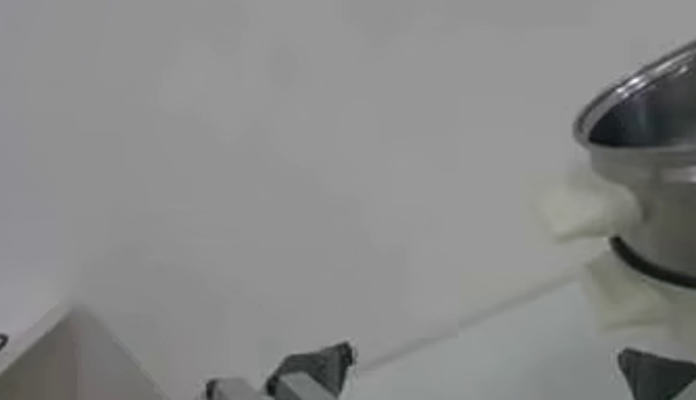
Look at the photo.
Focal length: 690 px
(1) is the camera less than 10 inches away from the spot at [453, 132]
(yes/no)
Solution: no
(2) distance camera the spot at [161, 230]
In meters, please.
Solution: 0.74 meters
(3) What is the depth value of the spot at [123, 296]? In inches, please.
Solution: 30 inches
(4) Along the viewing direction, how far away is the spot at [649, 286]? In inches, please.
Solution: 14 inches
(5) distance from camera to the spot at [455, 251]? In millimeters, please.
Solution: 713 millimeters
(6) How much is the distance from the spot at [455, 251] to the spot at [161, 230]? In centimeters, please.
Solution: 30 centimeters
